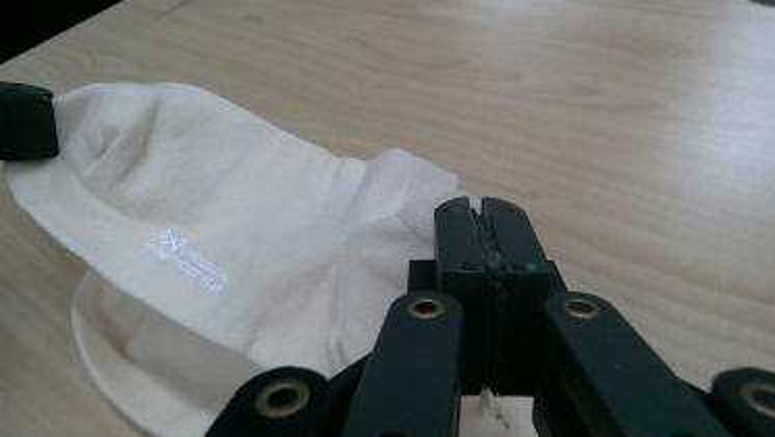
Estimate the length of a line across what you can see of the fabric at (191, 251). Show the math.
Real size ≈ 13.0 cm
Edges: (100, 390), (273, 128)
Apparent size = √((273 − 100)² + (390 − 128)²) = 314 px
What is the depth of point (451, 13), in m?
0.356
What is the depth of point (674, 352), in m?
0.169
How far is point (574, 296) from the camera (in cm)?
7.7
